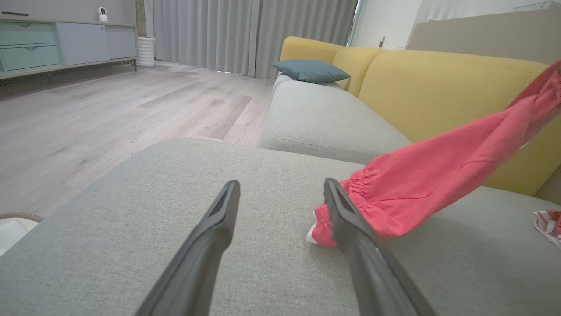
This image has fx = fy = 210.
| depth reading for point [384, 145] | 27.0 inches |
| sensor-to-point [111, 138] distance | 43.5 inches |
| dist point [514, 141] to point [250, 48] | 147.8 inches |
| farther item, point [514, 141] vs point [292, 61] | point [292, 61] |
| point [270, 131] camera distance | 27.7 inches |
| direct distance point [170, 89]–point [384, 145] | 83.4 inches |
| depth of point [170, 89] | 82.2 inches |
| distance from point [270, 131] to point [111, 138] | 37.5 inches |
